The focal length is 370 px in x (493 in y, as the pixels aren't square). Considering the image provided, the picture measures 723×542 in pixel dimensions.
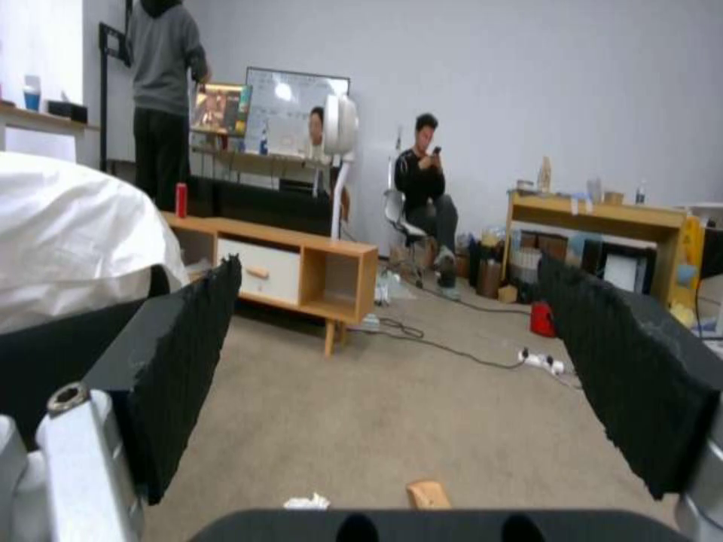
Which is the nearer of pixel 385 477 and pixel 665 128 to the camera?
pixel 385 477

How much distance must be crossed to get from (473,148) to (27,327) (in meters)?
4.104

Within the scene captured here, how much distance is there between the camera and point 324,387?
1402mm

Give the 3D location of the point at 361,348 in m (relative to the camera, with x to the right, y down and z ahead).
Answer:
(-0.004, 0.286, 1.817)

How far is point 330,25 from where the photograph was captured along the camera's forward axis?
4.464 m

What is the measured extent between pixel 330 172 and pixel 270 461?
8.853ft

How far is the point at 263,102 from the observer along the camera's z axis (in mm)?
4648

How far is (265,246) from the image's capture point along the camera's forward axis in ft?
5.676

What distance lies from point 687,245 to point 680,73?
126.7 cm

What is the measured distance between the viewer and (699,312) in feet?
10.648

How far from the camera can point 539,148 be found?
3945 millimetres

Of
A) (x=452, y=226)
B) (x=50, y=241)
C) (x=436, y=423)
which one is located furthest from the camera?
(x=452, y=226)

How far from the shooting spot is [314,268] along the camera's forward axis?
69.56 inches

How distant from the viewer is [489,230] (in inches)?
146.18

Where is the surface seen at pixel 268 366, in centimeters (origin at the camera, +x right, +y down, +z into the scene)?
(-38.4, 29.1, 149.4)

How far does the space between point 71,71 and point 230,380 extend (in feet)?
10.794

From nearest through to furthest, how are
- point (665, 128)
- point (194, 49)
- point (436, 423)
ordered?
1. point (436, 423)
2. point (194, 49)
3. point (665, 128)

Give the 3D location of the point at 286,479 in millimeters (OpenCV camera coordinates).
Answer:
(-195, 401, 936)

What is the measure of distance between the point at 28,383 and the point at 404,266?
3303mm

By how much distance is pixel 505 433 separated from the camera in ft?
4.206

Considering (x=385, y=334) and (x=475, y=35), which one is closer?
(x=385, y=334)

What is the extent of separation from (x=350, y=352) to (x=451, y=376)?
470mm

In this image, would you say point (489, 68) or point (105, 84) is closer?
point (105, 84)
